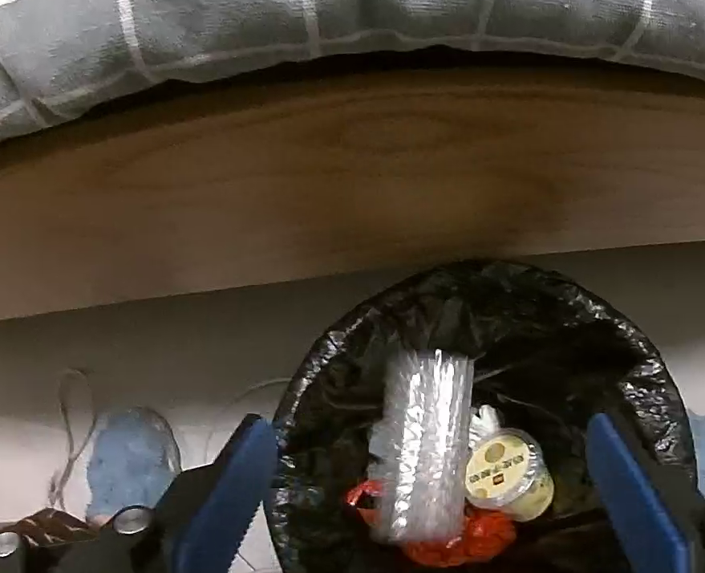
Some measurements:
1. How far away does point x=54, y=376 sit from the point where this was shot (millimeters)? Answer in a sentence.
Point x=54, y=376 appears at a camera distance of 574 millimeters.
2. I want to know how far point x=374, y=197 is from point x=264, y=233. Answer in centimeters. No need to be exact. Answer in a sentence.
The distance from point x=374, y=197 to point x=264, y=233 is 6 centimeters.
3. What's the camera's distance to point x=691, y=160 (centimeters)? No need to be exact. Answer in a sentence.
The depth of point x=691, y=160 is 21 centimeters.
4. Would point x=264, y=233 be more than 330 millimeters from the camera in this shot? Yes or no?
No
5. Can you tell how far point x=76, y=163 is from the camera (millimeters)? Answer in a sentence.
From the viewpoint of this photo, point x=76, y=163 is 181 millimeters away.
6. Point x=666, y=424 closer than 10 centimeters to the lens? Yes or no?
No
